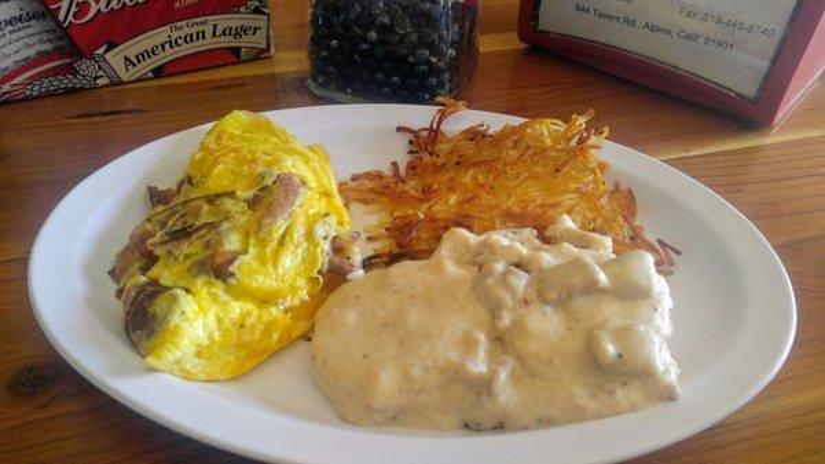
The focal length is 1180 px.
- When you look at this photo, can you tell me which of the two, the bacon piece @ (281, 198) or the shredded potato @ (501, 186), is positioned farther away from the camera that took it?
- The shredded potato
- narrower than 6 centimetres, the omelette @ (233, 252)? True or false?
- False
